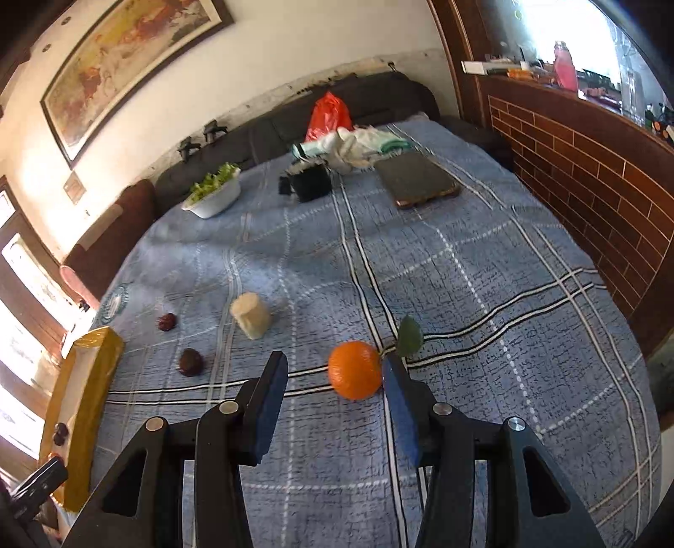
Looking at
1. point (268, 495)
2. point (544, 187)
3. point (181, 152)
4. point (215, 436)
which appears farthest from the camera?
point (181, 152)

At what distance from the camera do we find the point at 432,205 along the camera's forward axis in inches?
10.17

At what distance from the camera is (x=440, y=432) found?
6.5 centimetres

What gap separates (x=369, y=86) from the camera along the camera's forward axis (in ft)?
3.49

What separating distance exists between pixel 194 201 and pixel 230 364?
1.377 feet

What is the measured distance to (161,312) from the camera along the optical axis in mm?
325

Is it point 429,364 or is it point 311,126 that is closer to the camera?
point 429,364

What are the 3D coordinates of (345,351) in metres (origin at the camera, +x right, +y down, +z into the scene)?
(0.007, 0.036, 0.153)

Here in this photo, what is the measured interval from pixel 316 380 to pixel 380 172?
0.29 meters

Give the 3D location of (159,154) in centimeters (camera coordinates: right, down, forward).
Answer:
(-128.3, -100.8, 139.7)

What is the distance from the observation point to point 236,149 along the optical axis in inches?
50.13

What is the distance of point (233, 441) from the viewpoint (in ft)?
0.21

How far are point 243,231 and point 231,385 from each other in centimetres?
24.8

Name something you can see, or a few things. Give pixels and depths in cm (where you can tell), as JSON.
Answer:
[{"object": "phone", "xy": [417, 179], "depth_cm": 28.8}, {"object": "brick wall", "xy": [590, 169]}, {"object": "crumpled cloth", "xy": [358, 146]}]

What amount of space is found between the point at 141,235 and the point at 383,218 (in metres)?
1.78

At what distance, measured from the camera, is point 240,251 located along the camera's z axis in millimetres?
303

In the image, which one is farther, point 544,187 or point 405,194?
point 544,187

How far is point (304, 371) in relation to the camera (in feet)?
0.63
